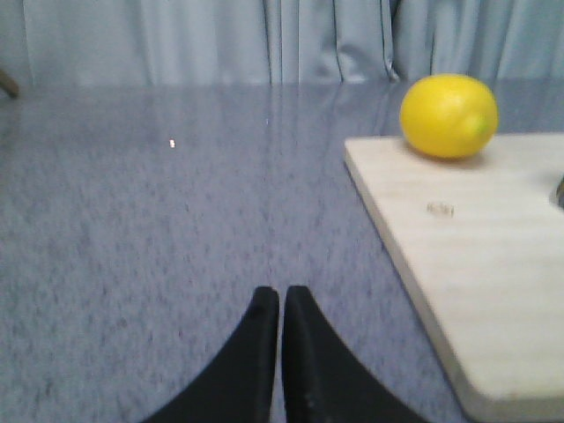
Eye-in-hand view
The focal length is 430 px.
I want to know how far the spot at (471, 28) is from the spot at (136, 37).
A: 312 mm
B: 514 mm
C: 846 mm
D: 1393 mm
B: 514 mm
Can you tell how far the spot at (111, 304) is from the camera?
A: 122 mm
B: 236 mm
B: 236 mm
Out of the spot at (218, 199) and the spot at (515, 55), which is closer in?
A: the spot at (218, 199)
B: the spot at (515, 55)
A: the spot at (218, 199)
